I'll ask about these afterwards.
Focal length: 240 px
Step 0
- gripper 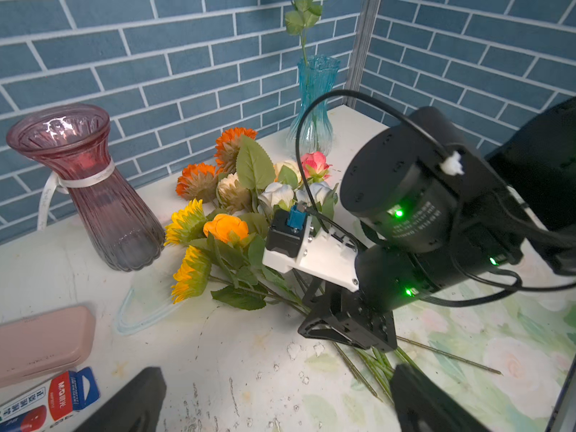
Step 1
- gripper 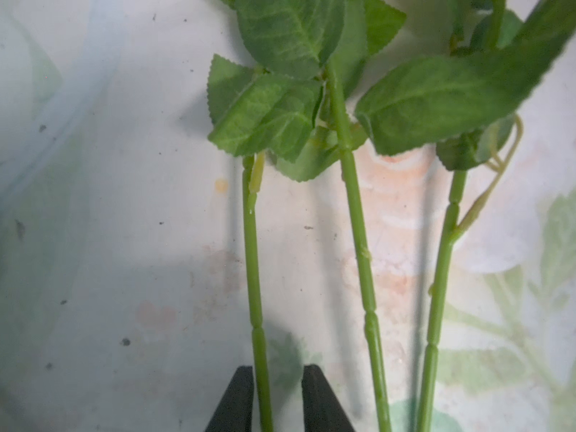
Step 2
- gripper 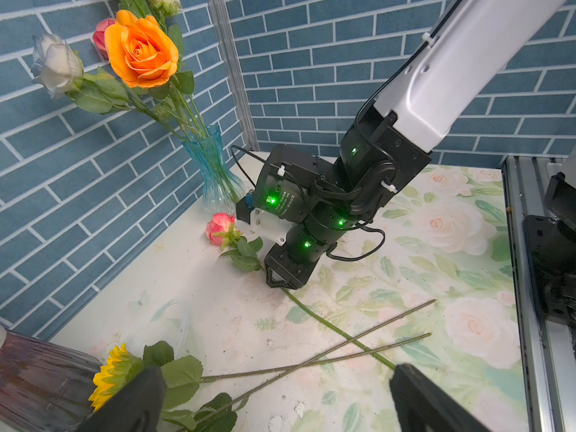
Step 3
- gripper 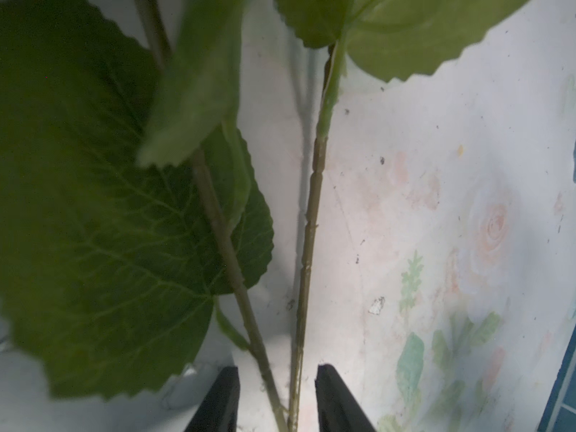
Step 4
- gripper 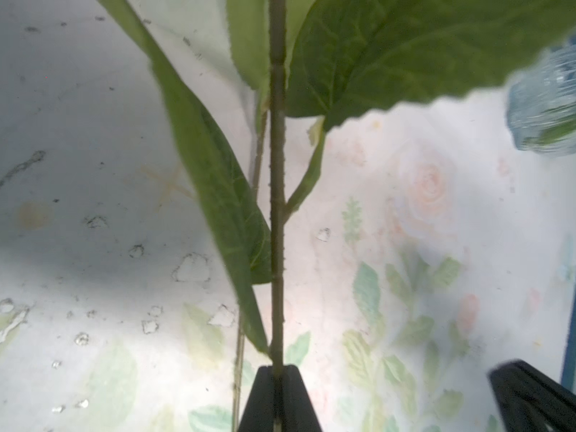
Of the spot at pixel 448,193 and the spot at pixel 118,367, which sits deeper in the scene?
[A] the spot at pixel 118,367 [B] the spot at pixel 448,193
B

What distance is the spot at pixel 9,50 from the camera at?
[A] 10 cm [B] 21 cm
A

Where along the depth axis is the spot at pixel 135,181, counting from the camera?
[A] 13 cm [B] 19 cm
A

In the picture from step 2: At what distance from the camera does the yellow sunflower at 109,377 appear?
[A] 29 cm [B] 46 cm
A

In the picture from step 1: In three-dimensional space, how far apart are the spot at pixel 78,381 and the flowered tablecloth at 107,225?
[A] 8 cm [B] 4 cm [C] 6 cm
C

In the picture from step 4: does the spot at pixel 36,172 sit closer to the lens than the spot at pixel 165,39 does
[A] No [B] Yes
B

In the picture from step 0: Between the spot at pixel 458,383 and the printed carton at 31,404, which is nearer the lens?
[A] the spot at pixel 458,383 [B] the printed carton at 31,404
B

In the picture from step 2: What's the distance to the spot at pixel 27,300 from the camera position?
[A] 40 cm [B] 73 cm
A

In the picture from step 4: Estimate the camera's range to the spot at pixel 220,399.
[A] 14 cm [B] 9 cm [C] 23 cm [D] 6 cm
A

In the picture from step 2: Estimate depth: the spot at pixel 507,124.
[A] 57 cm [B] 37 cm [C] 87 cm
A

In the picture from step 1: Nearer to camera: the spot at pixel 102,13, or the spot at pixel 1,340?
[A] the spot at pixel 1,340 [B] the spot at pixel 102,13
A

